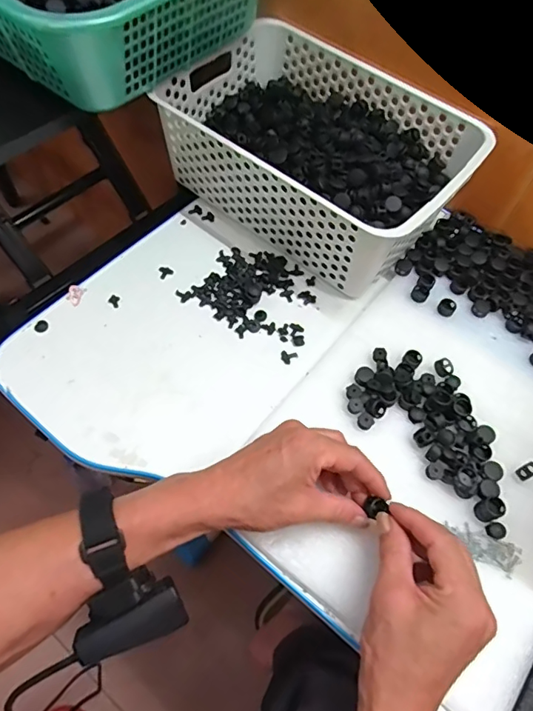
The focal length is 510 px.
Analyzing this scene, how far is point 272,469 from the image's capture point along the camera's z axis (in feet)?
1.171

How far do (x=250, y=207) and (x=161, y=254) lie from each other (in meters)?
0.106

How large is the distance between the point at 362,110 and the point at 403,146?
6.8cm

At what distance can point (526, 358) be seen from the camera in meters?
0.494

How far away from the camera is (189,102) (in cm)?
56.4

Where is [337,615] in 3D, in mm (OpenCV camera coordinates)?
(53, 194, 379)

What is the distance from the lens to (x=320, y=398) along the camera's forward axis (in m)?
0.460

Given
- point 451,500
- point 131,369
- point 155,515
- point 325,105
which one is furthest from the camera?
point 325,105

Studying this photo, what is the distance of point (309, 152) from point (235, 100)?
151 mm

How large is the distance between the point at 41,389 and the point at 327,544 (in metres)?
0.281

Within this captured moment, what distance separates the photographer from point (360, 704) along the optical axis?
0.319 metres

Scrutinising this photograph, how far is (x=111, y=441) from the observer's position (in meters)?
0.439

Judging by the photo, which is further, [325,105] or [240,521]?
[325,105]

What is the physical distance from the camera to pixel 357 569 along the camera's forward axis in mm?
390

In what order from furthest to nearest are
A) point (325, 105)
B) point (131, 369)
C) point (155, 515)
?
point (325, 105) → point (131, 369) → point (155, 515)

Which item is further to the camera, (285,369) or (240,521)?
(285,369)

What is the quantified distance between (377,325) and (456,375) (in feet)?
0.288

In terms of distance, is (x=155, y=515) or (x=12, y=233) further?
(x=12, y=233)

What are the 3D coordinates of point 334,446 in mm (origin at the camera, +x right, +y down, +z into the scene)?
(50, 67, 371)

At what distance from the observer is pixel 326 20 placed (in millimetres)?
625

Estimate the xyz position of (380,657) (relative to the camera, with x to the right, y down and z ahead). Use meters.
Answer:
(0.071, 0.189, 0.317)

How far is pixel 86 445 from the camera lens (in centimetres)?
43.3

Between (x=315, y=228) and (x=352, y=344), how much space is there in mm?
116
